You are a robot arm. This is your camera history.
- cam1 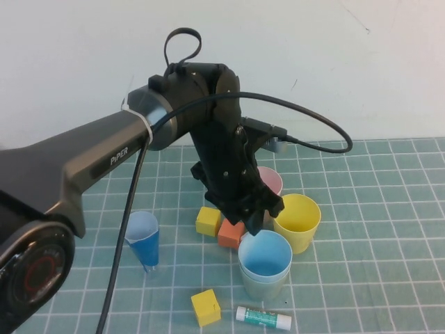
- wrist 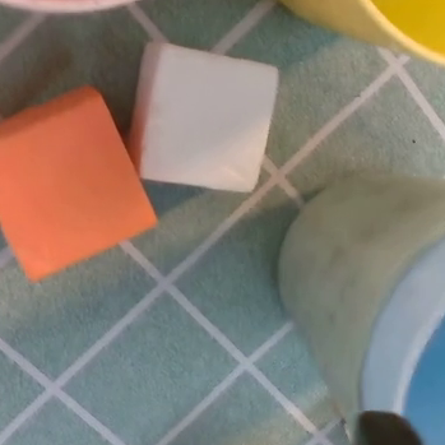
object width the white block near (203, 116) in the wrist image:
35 mm
